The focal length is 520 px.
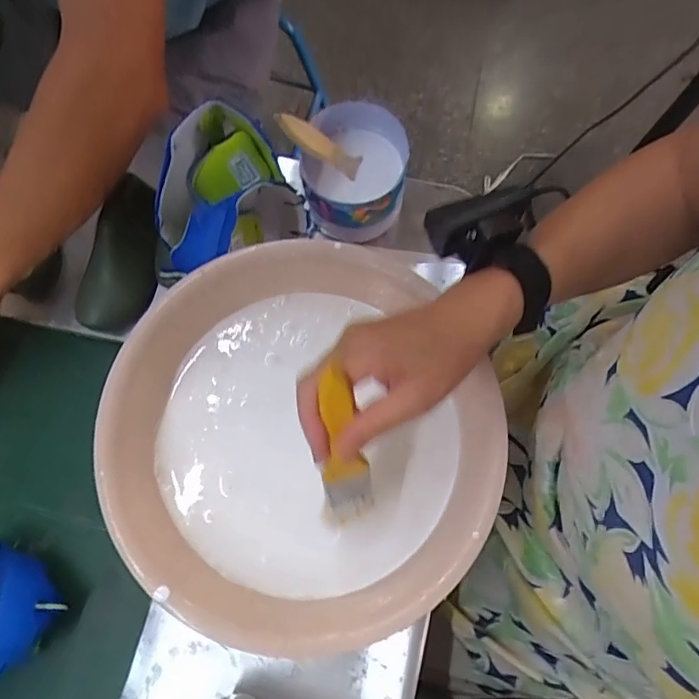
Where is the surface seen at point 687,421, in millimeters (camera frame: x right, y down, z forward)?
(162, 34, 251)

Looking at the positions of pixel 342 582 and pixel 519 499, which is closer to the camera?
pixel 342 582

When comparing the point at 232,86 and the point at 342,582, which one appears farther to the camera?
the point at 232,86

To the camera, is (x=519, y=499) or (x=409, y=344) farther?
(x=519, y=499)

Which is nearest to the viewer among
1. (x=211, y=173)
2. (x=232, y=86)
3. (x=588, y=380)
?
(x=588, y=380)

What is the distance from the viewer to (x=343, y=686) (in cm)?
47.1

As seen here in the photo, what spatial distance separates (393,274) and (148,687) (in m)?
0.432

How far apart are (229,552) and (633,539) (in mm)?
300

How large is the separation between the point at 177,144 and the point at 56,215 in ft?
0.425

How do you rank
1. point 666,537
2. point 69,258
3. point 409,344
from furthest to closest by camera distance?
point 69,258, point 409,344, point 666,537

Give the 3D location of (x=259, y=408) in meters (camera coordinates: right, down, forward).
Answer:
(-0.080, 0.052, 0.464)

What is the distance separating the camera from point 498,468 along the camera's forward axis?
39.5 cm

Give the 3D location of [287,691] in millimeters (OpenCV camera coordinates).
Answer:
(-56, 309, 474)

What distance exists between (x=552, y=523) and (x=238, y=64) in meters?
0.718

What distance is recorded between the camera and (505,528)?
0.517 meters

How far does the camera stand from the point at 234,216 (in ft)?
1.521

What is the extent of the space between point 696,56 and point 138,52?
82.3 cm

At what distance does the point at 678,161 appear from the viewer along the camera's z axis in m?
0.367

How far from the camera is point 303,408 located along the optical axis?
327mm

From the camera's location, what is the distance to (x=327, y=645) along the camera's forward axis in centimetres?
36.8

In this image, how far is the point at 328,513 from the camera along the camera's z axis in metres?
0.392

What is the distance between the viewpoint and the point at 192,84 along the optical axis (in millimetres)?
702

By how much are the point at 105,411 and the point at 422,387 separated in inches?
10.19
